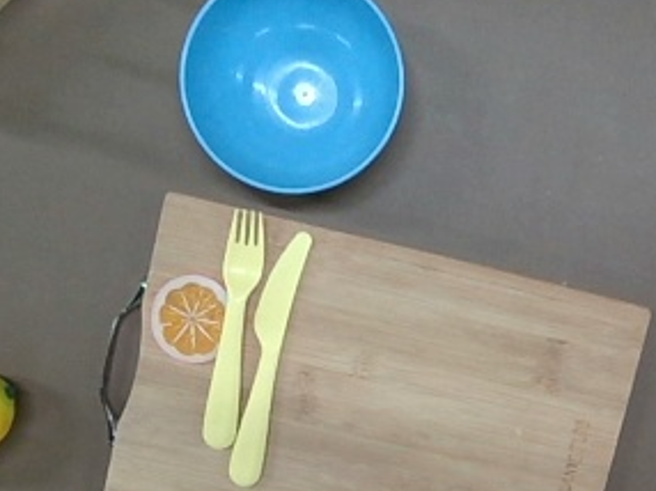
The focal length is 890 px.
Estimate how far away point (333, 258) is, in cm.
58.3
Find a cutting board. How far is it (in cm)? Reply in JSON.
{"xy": [388, 450], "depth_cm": 59.7}
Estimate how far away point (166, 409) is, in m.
0.59
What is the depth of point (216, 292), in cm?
58.0
